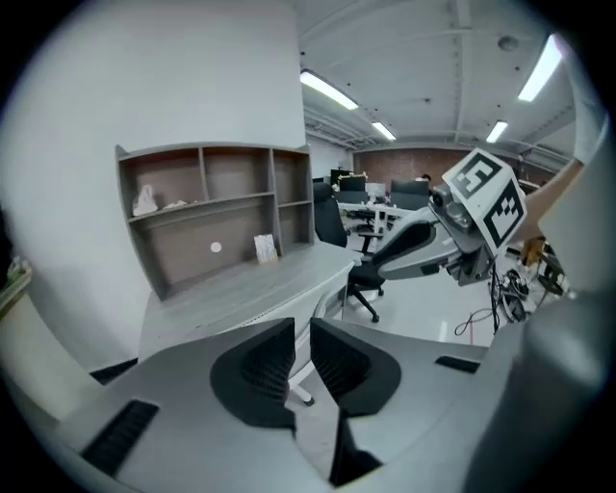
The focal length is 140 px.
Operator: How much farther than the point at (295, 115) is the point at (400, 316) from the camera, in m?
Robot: 0.357 meters.
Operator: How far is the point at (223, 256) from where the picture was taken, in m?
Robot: 0.686 meters.
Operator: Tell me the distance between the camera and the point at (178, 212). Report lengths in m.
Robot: 0.489 meters.
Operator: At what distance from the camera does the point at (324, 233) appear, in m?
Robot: 1.187 meters.
